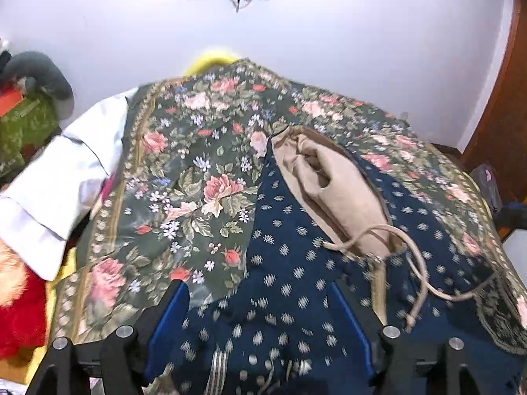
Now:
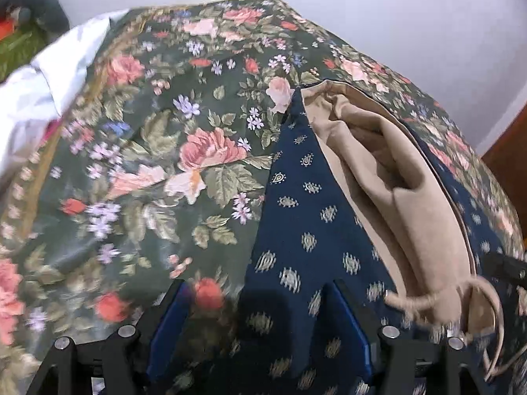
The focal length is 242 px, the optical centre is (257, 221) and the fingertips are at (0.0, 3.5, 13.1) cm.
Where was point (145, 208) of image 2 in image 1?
[192, 222]
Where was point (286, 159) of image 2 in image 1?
[264, 186]
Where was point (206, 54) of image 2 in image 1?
[206, 124]
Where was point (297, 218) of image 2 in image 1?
[272, 213]
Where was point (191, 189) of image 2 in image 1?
[215, 210]
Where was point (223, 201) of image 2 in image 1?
[233, 214]
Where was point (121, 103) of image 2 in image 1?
[160, 166]
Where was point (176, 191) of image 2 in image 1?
[208, 212]
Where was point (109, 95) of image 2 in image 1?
[151, 160]
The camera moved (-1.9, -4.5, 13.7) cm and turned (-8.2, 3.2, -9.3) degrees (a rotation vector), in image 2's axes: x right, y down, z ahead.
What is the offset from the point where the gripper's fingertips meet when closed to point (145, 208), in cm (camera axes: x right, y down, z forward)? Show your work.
Match in image 1: (192, 222)
Lens distortion: too large to triangulate
Estimated depth ≈ 14.5 cm
Right of the camera ≈ -7.3 cm
Down from the camera ≈ -0.8 cm
From the fingertips = (right, down, depth) - fingertips = (-7.3, -0.8, 14.5) - (0.0, 3.5, 13.1) = (-7.3, -4.3, 1.4) cm
Between the fingers? no
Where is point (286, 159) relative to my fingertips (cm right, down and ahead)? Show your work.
Match in image 1: (264, 186)
Lens distortion: small
Corrected for the turn = (264, 186) rotated by (8.2, -3.2, 9.3) degrees = (259, 150)
Disparity in x = 259 - 286 = -27 px
Pixels from centre = 259 - 257 = 2 px
Depth = (focal length · move right - pixels from centre · move ahead) / disparity = (242 · (-1.9) - 2 · 13.7) / (-27) = (-459.8 - 27.4) / (-27) = -487.2 / (-27) = 18.0 cm
Right of the camera = (x - centre x) · depth / focal length = (286 - 257) · 18.0 / 242 = 2.2 cm
Down from the camera = (y - centre y) · depth / focal length = (159 - 221) · 18.0 / 242 = -4.6 cm
From the fingertips = (right, down, depth) - fingertips = (2.2, -4.6, 18.0) - (0.0, 3.5, 13.1) = (2.2, -8.1, 4.9) cm
Between the fingers? no
